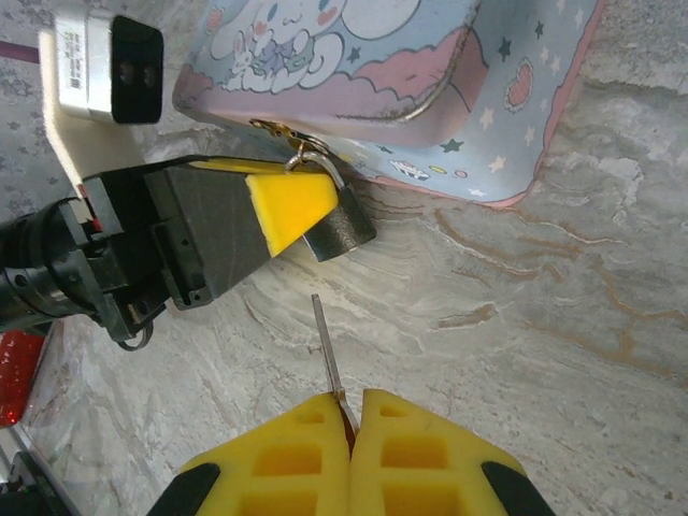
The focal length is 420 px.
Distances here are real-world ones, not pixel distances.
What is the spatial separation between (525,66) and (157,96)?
16.4cm

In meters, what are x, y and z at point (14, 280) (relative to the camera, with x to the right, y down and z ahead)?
(-0.153, 0.010, 0.191)

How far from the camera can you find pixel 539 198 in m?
0.157

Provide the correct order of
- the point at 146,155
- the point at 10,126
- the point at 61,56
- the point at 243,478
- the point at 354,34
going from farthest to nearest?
the point at 10,126 → the point at 146,155 → the point at 61,56 → the point at 354,34 → the point at 243,478

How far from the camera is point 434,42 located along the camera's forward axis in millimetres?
105

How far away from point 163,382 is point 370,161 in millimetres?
232

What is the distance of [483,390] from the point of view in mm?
153

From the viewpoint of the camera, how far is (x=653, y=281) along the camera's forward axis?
0.419ft

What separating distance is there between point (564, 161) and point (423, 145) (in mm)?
69

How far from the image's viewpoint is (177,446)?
0.879ft

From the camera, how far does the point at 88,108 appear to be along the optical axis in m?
0.172

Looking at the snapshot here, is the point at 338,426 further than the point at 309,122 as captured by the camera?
No

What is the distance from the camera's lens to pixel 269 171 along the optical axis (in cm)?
17.8

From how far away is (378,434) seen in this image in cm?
7.2

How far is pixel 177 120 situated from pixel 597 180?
1.232 ft

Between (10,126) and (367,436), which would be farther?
(10,126)

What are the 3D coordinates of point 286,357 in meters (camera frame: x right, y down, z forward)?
(-0.031, 0.053, 0.224)
